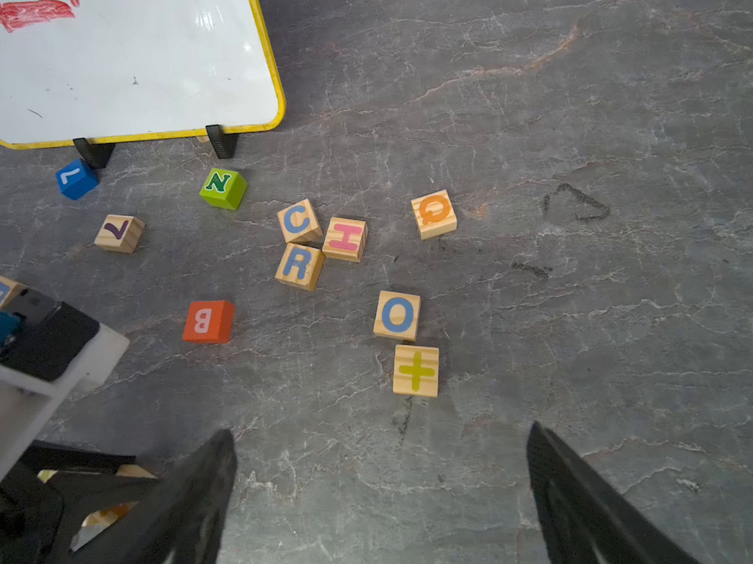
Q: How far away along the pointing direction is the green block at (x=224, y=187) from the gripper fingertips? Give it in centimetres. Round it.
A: 24 centimeters.
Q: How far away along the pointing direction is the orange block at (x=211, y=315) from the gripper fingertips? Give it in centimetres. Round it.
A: 15 centimeters.
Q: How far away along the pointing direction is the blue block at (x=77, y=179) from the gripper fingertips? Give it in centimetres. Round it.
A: 27 centimeters.
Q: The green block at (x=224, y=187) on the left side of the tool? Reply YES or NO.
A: YES.
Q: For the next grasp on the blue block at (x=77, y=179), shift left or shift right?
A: Left.
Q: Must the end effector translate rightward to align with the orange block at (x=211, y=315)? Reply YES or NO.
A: NO.
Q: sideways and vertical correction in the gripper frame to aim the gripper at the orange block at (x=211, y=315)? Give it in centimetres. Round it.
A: 13 centimeters to the left, 7 centimeters down.
